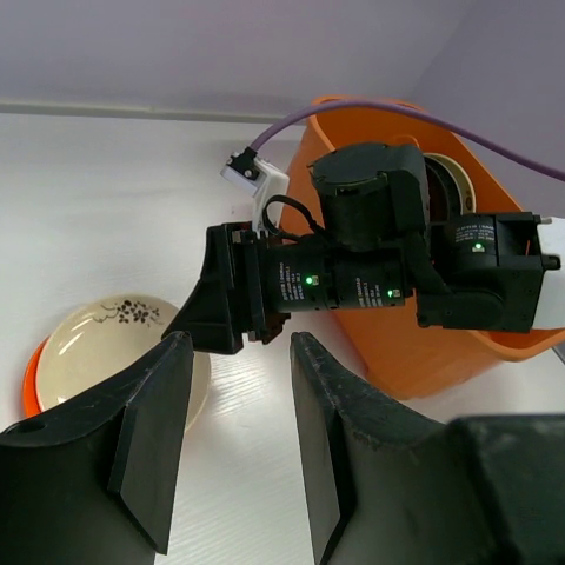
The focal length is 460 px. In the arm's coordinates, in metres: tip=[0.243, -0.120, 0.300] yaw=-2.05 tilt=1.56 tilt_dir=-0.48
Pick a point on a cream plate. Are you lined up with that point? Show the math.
Cream plate: at (114, 330)
Going straight down, the gripper lands at: (113, 522)
Gap right in the picture ≈ -0.030 m
Gap up in the picture ≈ 0.162 m
Picture right, in the arm's axes = (cos(yaw), sin(yaw)) = (cos(-2.05), sin(-2.05)) = (-0.461, -0.887)
Picture up, in the arm's axes = (-sin(yaw), cos(yaw)) = (0.887, -0.461)
Move = gap right × picture right + gap up × picture up = -0.030 × (-0.461, -0.887) + 0.162 × (0.887, -0.461) = (0.158, -0.048) m
Target = tip + move = (0.243, -0.120) + (0.158, -0.048) = (0.401, -0.168) m
Distance to move = √(0.158² + (-0.048)²) = 0.165 m
Lined up (within 0.02 m)? 0.165 ≥ 0.02, so no
